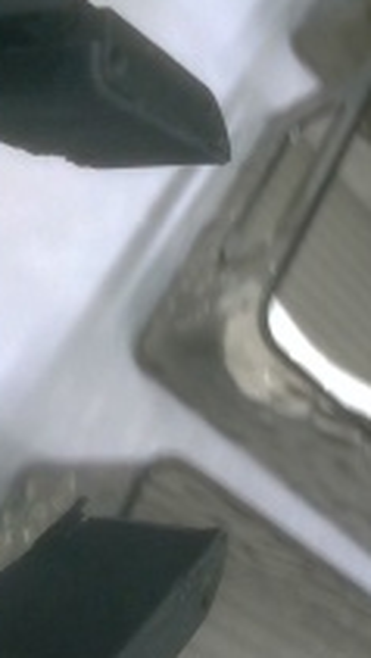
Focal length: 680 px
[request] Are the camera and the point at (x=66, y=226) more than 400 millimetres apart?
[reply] No
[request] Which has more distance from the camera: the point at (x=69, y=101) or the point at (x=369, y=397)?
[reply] The point at (x=369, y=397)
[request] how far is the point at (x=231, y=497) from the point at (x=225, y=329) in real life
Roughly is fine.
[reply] Roughly 54 millimetres
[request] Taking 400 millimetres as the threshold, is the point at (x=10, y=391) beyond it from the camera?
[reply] No
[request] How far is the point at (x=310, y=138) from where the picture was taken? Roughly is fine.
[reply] Roughly 264 millimetres
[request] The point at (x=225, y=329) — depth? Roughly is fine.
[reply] Roughly 212 millimetres
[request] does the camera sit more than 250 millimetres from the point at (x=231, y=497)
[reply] No
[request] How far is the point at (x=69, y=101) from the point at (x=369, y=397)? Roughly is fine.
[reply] Roughly 282 millimetres
